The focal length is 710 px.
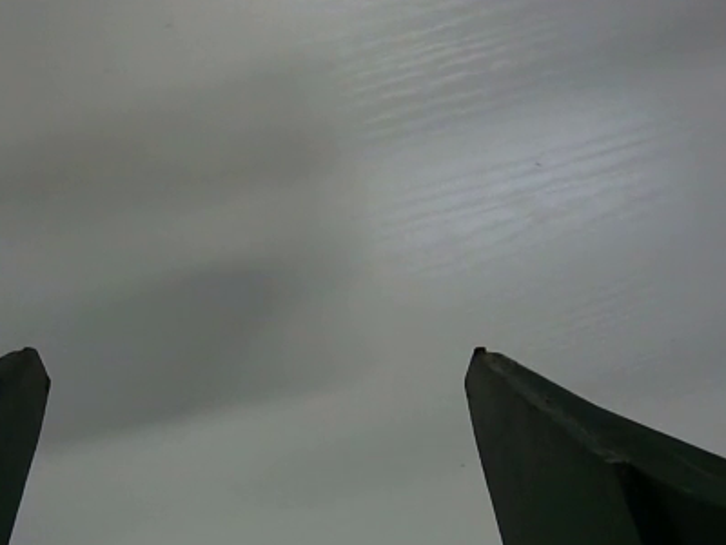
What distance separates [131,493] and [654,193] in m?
0.189

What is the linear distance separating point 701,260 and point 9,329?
213mm

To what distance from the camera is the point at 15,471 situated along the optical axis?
129 millimetres

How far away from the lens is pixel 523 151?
0.206 m

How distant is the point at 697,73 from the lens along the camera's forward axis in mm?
208

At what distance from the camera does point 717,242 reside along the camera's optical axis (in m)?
0.236

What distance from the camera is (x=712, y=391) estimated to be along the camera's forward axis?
0.265 meters

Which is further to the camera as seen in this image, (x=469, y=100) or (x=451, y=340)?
(x=451, y=340)

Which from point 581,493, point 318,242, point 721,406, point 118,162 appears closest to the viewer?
point 581,493

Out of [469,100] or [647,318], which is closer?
[469,100]

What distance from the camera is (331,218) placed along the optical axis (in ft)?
0.658

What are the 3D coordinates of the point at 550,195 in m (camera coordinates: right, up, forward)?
(0.054, 0.022, 0.214)

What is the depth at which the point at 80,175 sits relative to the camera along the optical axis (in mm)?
178

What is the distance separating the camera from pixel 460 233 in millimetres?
213

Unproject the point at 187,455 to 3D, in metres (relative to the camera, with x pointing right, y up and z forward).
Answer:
(-0.057, -0.059, 0.225)

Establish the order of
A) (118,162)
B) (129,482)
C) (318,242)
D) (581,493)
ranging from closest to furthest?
(581,493)
(118,162)
(318,242)
(129,482)

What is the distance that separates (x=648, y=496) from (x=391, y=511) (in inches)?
7.34

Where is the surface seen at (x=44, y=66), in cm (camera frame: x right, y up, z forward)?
(-7.7, 5.0, 16.5)

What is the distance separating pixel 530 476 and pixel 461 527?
16.3 cm

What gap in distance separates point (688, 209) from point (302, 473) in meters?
0.148

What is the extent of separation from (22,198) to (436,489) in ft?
0.555

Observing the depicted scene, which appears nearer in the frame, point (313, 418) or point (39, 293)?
point (39, 293)

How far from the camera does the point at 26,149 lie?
172mm
